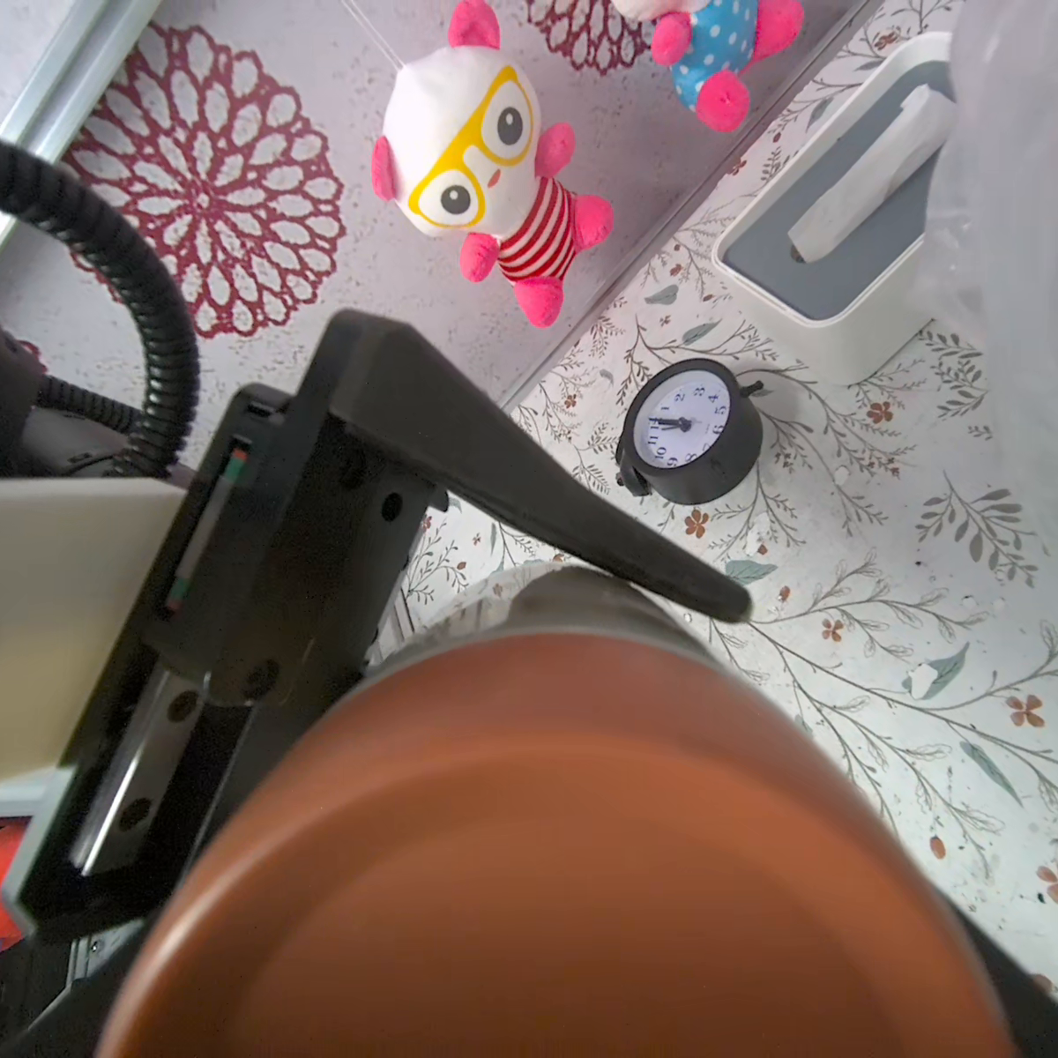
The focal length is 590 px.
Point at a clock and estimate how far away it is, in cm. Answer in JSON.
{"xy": [690, 443], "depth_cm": 38.6}
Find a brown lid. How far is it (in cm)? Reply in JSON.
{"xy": [555, 850], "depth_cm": 5.8}
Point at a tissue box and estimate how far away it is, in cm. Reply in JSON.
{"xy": [831, 310], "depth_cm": 33.9}
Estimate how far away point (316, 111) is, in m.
0.459
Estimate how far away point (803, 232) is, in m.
0.346
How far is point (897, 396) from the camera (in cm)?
35.4
